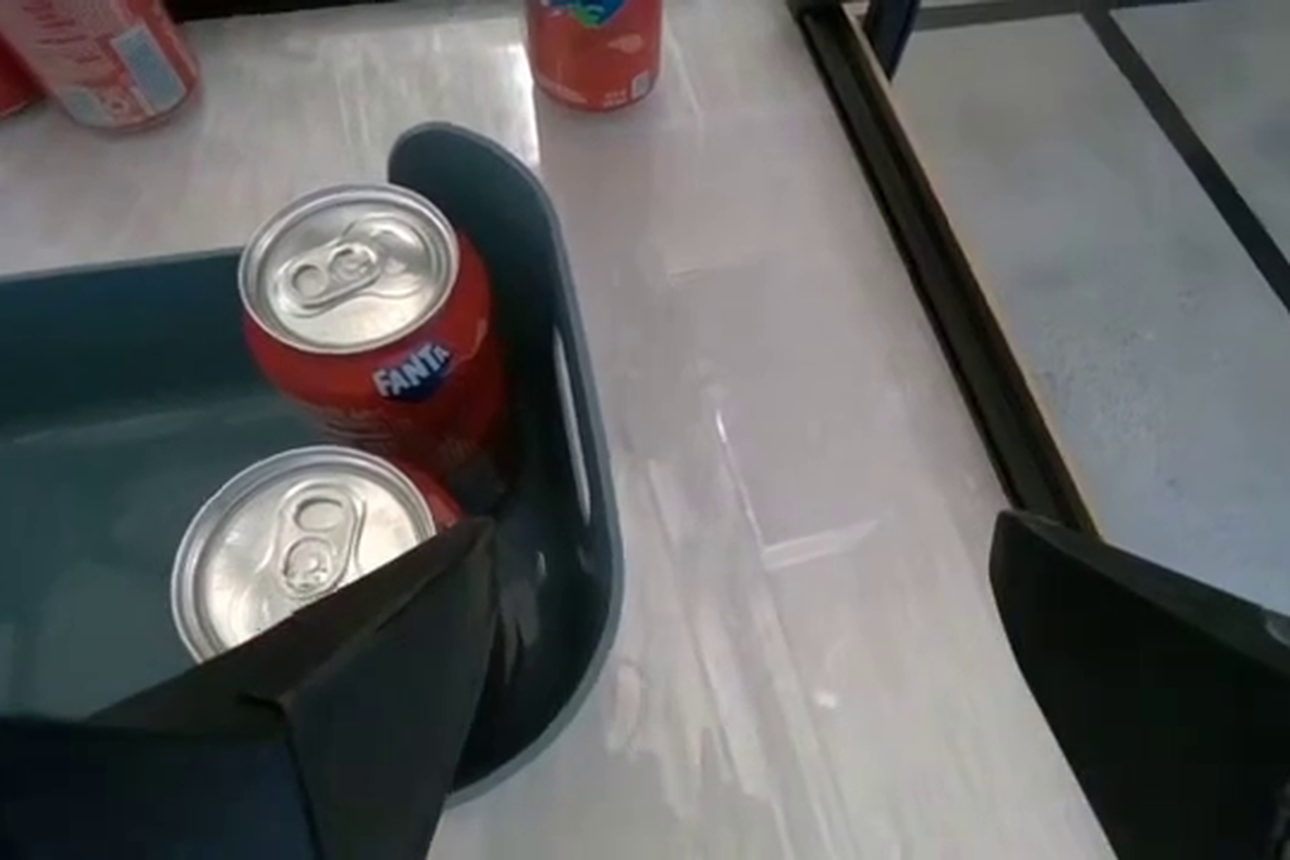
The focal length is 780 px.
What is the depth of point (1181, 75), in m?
1.843
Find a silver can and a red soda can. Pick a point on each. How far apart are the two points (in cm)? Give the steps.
Silver can: at (316, 514), depth ≈ 17.3 cm
Red soda can: at (364, 278), depth ≈ 19.9 cm
Offset in the image plane ≈ 5.8 cm
Depth offset = 19.9 − 17.3 = 2.6 cm
Total distance = √(offset in the image plane² + depth offset²) = √(5.8² + 2.6²) = 6.4 cm
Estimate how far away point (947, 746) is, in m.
0.285
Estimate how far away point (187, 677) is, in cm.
6.4
